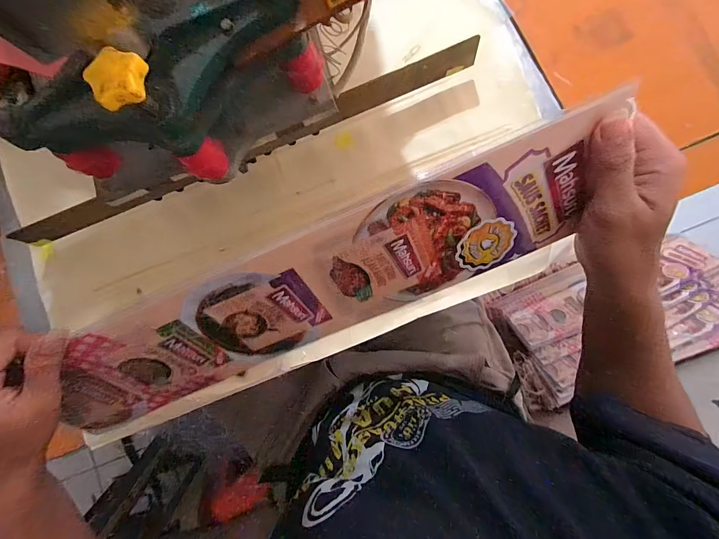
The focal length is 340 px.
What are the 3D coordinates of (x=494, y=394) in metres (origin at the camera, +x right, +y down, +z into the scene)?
(0.200, 0.186, 0.511)

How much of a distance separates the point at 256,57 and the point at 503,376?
53.7cm

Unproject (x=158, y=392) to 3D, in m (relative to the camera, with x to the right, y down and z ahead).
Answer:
(-0.207, 0.126, 0.347)

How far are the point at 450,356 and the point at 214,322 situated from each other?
14.28 inches

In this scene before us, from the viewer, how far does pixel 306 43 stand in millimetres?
285

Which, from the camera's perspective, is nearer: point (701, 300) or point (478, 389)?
point (478, 389)

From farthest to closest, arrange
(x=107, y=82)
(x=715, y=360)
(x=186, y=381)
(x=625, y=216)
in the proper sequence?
(x=715, y=360) → (x=186, y=381) → (x=625, y=216) → (x=107, y=82)

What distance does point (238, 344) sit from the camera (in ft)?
1.06

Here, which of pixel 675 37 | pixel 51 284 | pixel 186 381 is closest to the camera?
pixel 186 381

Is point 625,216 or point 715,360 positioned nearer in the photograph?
point 625,216

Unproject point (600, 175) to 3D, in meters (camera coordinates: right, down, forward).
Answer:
(0.170, -0.067, 0.244)

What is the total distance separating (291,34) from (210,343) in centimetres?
27.6

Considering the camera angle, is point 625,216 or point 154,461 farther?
point 154,461

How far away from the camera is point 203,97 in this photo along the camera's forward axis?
264 millimetres

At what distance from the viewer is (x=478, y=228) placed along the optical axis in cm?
27.6

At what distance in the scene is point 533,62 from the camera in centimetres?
41.6

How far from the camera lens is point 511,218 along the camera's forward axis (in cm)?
27.7

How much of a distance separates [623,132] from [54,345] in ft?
1.45

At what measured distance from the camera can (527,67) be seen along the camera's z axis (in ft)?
1.36

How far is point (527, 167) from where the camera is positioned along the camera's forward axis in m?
0.24

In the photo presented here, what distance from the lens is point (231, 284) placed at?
26.8 centimetres

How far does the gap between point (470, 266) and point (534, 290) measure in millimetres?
892

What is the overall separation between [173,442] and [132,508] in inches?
3.90
